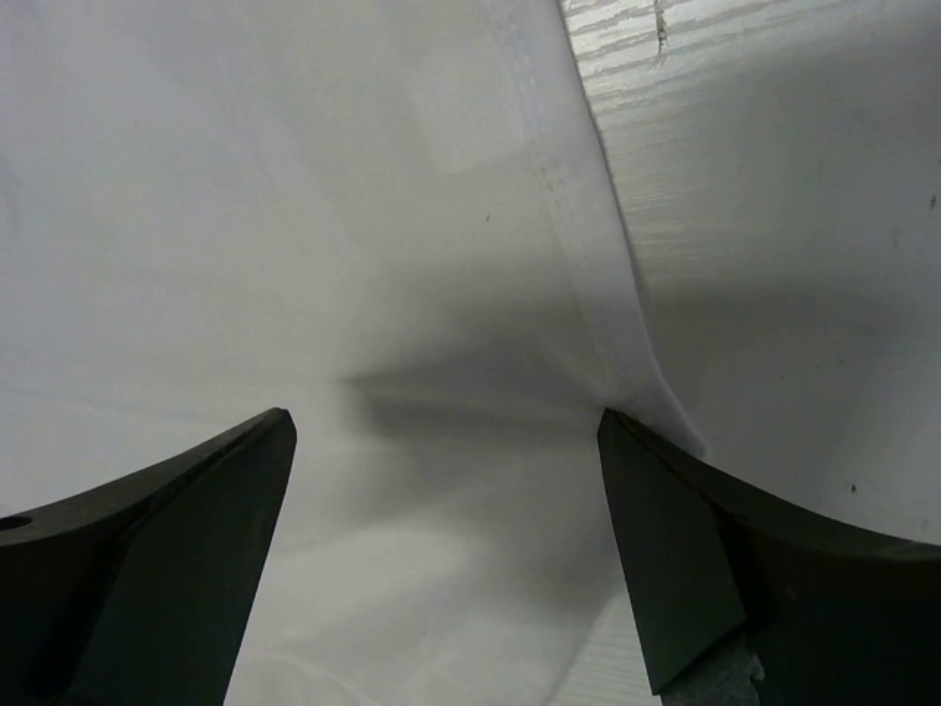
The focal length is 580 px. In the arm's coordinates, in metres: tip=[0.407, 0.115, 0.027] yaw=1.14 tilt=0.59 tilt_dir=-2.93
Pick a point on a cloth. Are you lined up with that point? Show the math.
Cloth: at (331, 212)
Spot straight below the gripper: (470, 398)
Error right in the image ~ -0.040 m
Error up in the image ~ 0.050 m
Image right, in the arm's axes = (cos(yaw), sin(yaw)) = (cos(1.14), sin(1.14)) = (0.418, 0.909)
Image up, in the arm's axes = (-sin(yaw), cos(yaw)) = (-0.909, 0.418)
Move = error right * image right + error up * image up = -0.040 * (0.418, 0.909) + 0.050 * (-0.909, 0.418) = (-0.062, -0.015) m
Goal = tip + move = (0.407, 0.115) + (-0.062, -0.015) = (0.345, 0.100) m
Length of the move = sqrt((-0.062)**2 + (-0.015)**2) = 0.064 m
Lined up (within 0.02 m)? 0.064 >= 0.02, so no
